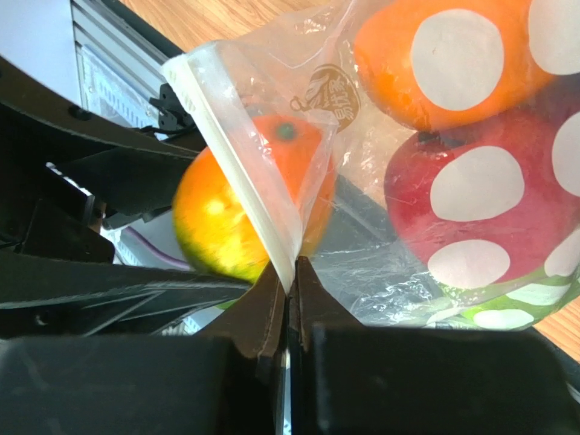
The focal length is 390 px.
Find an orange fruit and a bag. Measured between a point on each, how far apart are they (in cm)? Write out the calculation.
Orange fruit: pixel (450, 70), depth ≈ 15.2 cm
Bag: pixel (474, 113), depth ≈ 15.5 cm
Gap across the image ≈ 2.0 cm
Depth gap = 15.5 - 15.2 = 0.3 cm
Total distance = sqrt(gap across the image^2 + depth gap^2) = sqrt(2.0^2 + 0.3^2) = 2.0 cm
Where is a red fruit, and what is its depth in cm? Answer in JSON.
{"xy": [471, 182], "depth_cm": 15.9}
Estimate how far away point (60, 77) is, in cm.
61.0
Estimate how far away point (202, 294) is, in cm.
15.4
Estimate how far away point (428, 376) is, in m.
0.031
